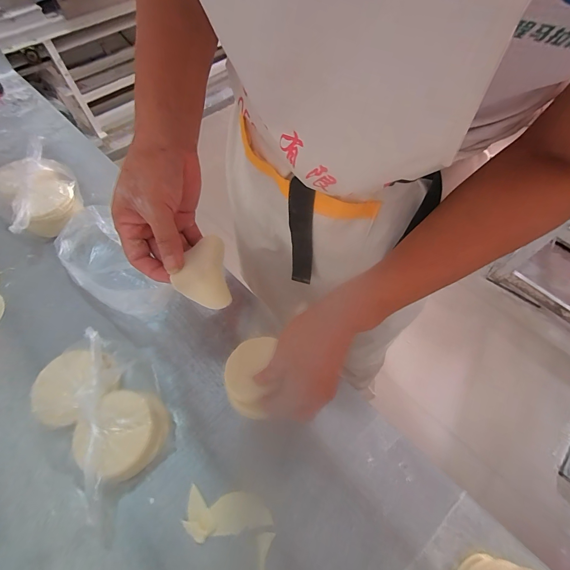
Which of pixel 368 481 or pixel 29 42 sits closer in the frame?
pixel 368 481

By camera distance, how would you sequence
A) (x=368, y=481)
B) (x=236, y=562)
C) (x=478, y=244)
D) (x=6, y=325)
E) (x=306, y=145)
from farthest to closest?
(x=6, y=325)
(x=368, y=481)
(x=236, y=562)
(x=478, y=244)
(x=306, y=145)

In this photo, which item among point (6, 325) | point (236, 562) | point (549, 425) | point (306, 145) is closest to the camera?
point (306, 145)

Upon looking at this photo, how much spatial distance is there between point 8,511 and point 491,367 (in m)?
1.588

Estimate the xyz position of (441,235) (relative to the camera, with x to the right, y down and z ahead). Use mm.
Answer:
(155, -48, 297)

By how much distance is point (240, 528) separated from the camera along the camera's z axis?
0.331 metres

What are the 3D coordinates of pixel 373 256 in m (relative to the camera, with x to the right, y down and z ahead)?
(0.121, -0.039, 0.412)

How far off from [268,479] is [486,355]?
138.2cm

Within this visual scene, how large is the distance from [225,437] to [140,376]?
0.133m

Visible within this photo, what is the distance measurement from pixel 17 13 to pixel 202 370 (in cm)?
204.5

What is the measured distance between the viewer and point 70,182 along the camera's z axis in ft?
1.786

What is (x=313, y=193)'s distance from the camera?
1.151ft

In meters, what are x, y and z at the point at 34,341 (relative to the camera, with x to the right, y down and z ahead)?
(-0.370, 0.084, 0.445)

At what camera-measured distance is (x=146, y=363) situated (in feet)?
1.288

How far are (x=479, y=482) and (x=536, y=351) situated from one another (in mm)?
676

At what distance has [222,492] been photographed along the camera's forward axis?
346 mm

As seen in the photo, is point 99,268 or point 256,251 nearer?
point 99,268

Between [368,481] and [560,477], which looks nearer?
[368,481]

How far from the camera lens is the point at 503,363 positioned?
1.351 meters

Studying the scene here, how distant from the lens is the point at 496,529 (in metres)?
0.344

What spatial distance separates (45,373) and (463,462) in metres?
1.305

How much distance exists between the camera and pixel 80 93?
1.786m

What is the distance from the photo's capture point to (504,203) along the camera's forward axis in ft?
0.882
